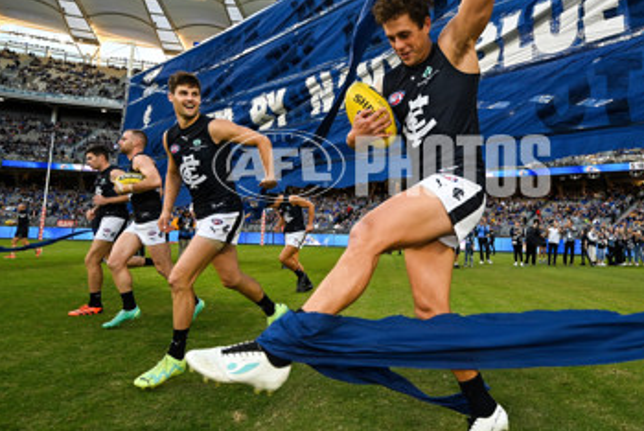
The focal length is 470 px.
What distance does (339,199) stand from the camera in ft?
121

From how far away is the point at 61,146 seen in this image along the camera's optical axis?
43.8m

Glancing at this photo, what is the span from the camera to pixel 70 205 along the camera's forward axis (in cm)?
4009

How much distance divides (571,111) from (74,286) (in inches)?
340

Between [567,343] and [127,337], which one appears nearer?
[567,343]

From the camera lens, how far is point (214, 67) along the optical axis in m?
9.92

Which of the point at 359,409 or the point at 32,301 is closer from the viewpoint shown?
the point at 359,409

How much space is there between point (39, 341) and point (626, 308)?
290 inches

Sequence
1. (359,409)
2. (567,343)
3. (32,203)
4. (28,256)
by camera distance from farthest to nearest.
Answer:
(32,203), (28,256), (359,409), (567,343)

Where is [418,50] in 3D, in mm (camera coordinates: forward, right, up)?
(2457, 538, 908)

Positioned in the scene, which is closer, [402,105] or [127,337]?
[402,105]

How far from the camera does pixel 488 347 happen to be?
175 cm

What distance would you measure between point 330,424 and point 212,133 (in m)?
2.63

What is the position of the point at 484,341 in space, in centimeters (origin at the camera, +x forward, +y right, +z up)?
(176, 62, -47)

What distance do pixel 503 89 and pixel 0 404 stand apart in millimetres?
4869

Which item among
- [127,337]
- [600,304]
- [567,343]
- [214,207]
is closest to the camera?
[567,343]

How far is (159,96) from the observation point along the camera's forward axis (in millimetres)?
12196

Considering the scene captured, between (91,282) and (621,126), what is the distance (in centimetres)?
625

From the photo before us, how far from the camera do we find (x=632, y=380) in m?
3.41

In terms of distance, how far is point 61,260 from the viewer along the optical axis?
1527 centimetres

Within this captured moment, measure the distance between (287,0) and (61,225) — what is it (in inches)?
1283

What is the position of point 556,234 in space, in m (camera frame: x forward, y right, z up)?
(17.61, 9.27, -0.74)

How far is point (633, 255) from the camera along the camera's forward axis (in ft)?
64.6
